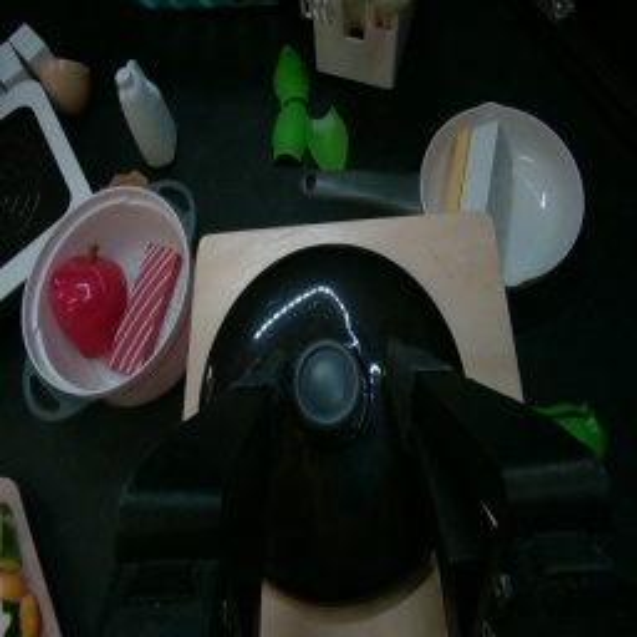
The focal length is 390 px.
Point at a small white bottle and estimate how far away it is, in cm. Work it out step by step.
Pixel: (153, 130)
Opposite edges: (126, 123), (164, 104)
Span in the image = √((164 − 126)² + (123 − 104)²) = 42 px
Actual span ≈ 3.3 cm
Distance = focal length × actual span ÷ span in the image = 390 × 3.3 ÷ 42 = 30.6 cm
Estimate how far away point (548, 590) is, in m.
0.066
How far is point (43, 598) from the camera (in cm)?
24.7
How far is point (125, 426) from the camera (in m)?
0.282
